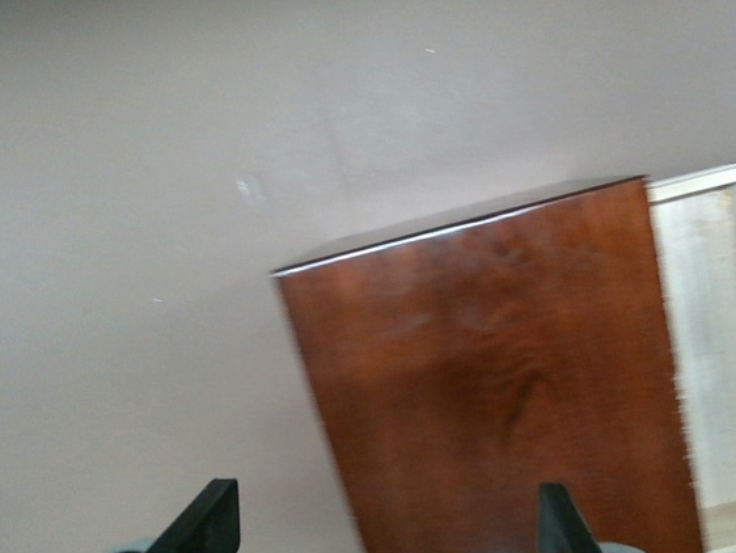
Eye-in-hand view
how far do I still have to push forward to be even with the box at [495, 401]
In centimeters, please. Tell me briefly.
About 19.4 centimetres.

How much left-right adjustment before the fingers are lined up with the box at [495, 401] (centimeters)? Tell me briefly.
Roughly 6.2 centimetres to the right for the box at [495, 401].

